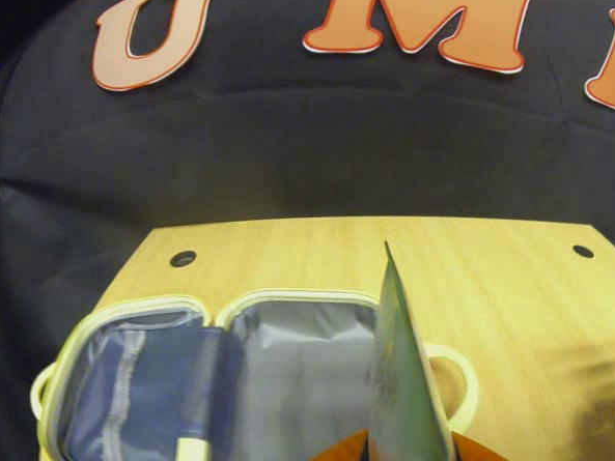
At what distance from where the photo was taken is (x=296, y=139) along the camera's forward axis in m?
0.60

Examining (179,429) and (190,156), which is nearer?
(179,429)

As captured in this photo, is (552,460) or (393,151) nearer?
(552,460)

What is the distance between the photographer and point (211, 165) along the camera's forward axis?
64.3cm

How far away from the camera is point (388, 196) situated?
0.69m

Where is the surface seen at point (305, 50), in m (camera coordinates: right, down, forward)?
(-0.033, -0.350, 0.493)

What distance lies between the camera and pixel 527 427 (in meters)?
0.25

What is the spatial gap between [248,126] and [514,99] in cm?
49.8

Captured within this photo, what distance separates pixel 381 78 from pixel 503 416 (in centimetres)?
61.2

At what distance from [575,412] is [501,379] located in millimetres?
119

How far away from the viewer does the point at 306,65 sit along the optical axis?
51.2 centimetres

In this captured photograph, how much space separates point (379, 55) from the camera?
1.601ft

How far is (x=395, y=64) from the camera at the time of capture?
497 mm

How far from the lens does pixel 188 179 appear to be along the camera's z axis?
2.182ft

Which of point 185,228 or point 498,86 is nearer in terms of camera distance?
point 498,86

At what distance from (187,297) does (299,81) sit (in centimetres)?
42.5

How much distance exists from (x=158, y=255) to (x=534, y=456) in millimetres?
769

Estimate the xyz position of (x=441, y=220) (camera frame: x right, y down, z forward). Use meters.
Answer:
(0.304, -0.034, 0.721)

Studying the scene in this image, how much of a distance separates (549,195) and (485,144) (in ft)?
0.79

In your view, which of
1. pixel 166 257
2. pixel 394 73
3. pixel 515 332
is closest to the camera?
pixel 515 332

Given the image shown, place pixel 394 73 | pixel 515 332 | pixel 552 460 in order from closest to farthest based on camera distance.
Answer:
1. pixel 552 460
2. pixel 515 332
3. pixel 394 73

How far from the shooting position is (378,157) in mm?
621

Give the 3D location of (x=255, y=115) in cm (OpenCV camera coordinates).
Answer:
(-10.7, -23.8, 57.5)
